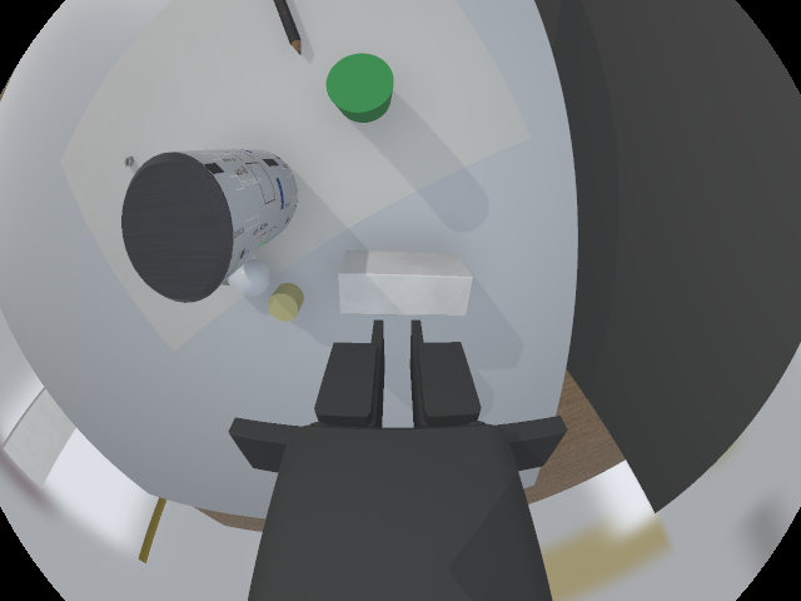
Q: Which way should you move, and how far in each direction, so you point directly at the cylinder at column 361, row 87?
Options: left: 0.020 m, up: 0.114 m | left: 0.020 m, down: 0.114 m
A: left: 0.020 m, up: 0.114 m
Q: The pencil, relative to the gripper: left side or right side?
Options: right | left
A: left
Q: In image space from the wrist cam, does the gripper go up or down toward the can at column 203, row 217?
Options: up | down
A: up
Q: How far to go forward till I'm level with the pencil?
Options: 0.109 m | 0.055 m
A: 0.109 m
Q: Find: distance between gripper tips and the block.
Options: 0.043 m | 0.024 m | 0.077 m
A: 0.077 m
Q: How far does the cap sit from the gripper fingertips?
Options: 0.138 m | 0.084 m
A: 0.138 m
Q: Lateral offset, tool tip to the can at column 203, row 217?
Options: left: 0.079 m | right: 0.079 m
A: left: 0.079 m
